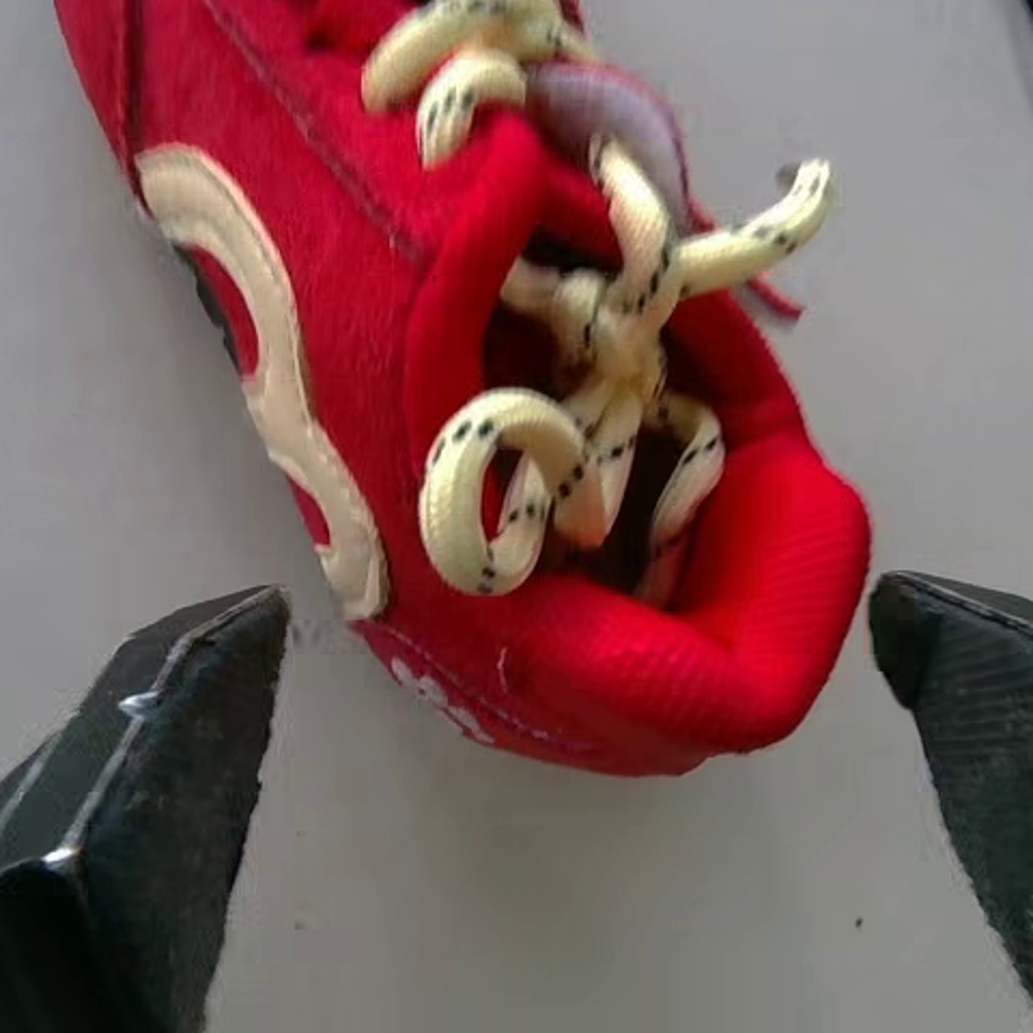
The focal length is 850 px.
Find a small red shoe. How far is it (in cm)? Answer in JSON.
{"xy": [579, 517], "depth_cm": 8.9}
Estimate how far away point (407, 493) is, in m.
0.09
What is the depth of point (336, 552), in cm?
9.9
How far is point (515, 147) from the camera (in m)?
0.08
